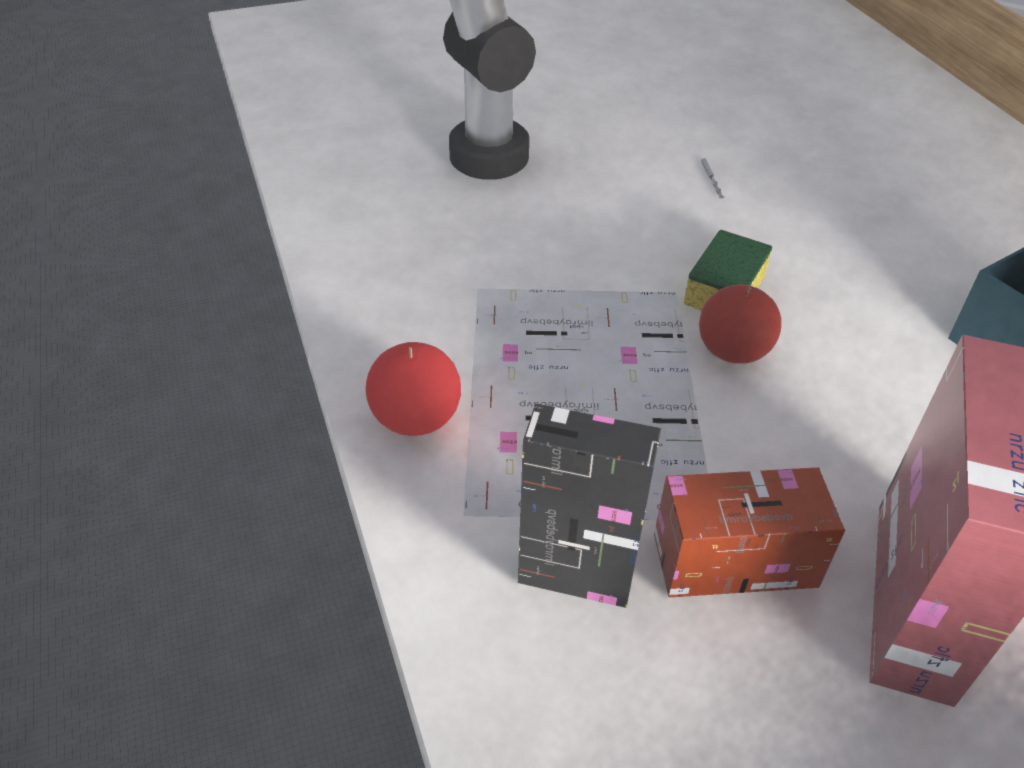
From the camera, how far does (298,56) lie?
4.425 ft

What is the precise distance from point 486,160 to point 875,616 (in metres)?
0.670

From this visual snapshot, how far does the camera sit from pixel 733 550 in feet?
2.238

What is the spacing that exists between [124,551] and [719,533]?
3.843ft

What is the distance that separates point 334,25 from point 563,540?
1045 millimetres

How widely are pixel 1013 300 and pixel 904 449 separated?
0.178 m

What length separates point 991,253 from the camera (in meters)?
1.041

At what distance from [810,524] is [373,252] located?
563mm

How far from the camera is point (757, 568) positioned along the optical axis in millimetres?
702

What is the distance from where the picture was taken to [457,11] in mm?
1000

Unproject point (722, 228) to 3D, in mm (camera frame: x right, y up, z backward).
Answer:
(241, 178, -1067)

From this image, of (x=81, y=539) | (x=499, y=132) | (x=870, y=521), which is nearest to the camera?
(x=870, y=521)

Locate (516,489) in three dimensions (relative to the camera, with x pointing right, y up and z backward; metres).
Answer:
(0.004, -0.090, -0.794)

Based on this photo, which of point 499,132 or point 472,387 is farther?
point 499,132

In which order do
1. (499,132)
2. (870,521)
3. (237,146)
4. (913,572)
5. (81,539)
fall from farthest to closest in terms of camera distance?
(237,146)
(81,539)
(499,132)
(870,521)
(913,572)

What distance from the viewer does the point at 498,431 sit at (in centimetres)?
84.1

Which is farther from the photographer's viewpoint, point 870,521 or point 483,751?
point 870,521

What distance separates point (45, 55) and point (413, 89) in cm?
199.5

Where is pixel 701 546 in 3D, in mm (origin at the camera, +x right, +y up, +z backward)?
(137, -118, -675)

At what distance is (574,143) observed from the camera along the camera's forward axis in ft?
3.911

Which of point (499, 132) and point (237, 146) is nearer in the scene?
point (499, 132)

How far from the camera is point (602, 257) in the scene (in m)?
1.025

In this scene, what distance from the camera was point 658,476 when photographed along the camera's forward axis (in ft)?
2.647
